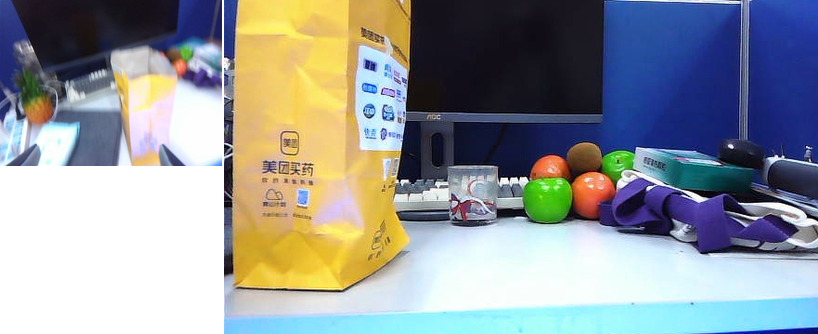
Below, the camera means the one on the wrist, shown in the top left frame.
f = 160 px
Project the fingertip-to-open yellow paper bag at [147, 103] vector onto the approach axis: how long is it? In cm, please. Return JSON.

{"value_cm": 20}

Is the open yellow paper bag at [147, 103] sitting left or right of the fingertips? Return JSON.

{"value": "right"}

